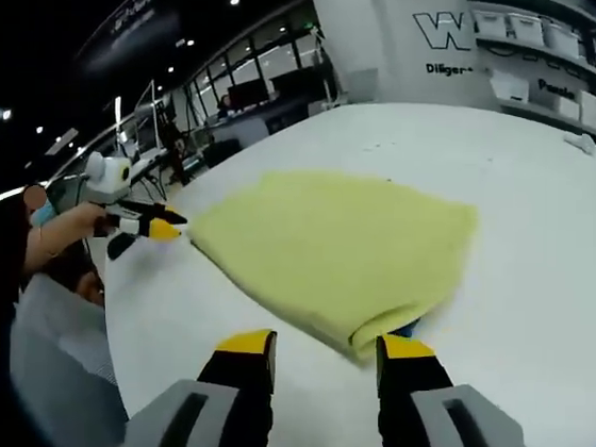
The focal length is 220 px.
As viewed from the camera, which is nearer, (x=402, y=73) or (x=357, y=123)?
(x=357, y=123)

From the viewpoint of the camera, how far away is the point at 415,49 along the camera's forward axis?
159.7 centimetres

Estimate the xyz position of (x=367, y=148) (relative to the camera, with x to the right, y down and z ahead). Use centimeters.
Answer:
(14.1, -15.7, 43.0)

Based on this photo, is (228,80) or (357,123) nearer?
(357,123)

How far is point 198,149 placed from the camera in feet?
14.509

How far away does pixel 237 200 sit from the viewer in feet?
1.261

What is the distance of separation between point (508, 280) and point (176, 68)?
257.10 inches

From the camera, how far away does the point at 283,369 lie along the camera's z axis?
13.8 centimetres

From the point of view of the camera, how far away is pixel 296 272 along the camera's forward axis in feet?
0.689

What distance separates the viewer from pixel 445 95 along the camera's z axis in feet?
5.586

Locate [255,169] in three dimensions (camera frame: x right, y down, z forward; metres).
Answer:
(-0.100, -0.126, 0.511)

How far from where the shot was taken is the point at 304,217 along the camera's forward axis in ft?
0.909

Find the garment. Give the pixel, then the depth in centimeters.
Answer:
(335,247), 21.9 centimeters

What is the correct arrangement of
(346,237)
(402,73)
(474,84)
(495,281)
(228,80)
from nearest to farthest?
(495,281)
(346,237)
(474,84)
(402,73)
(228,80)

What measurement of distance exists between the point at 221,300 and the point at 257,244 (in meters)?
0.082

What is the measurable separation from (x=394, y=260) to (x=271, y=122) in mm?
2169

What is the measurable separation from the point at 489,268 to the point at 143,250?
536 millimetres

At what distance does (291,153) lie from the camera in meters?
0.533
